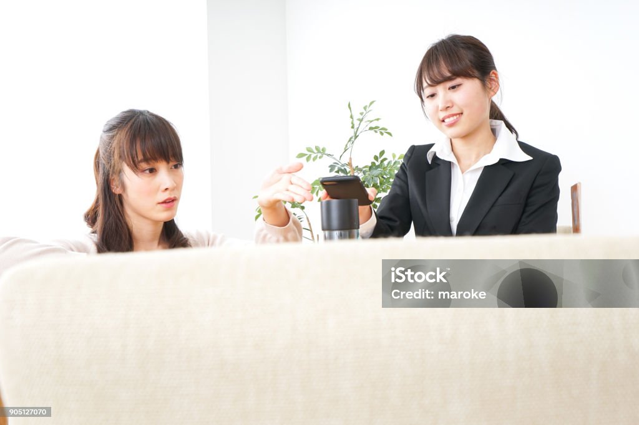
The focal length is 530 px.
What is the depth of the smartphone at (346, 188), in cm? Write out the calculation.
Edges: (319, 182), (368, 194)
Physical size parallel to the image plane ≈ 9.8 cm
Apparent size = sqrt((368 - 319)^2 + (194 - 182)^2) = 50 px
Depth = focal length * physical size / apparent size = 530 * 9.8 / 50 = 103.9 cm
